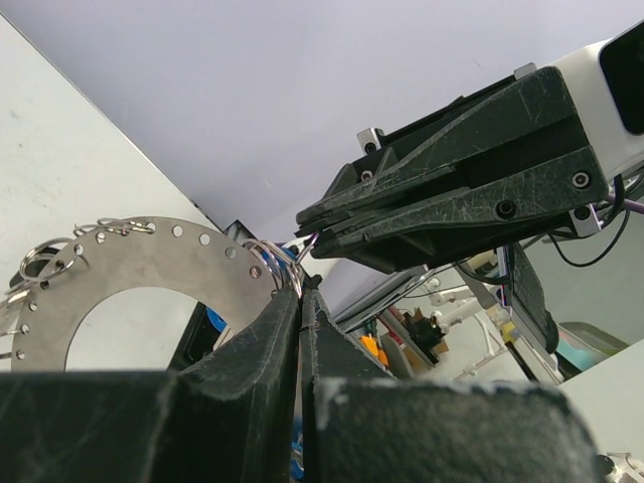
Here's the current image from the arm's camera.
- additional distance point column 624, row 283 beyond point column 574, row 92: 2.452 m
- additional distance point column 577, row 81 beyond point column 60, row 346: 0.026 m
- Euclidean distance point column 60, row 346 to point column 167, row 29: 0.698 m
- 3D distance between point column 361, row 53 and point column 577, row 81: 0.605 m
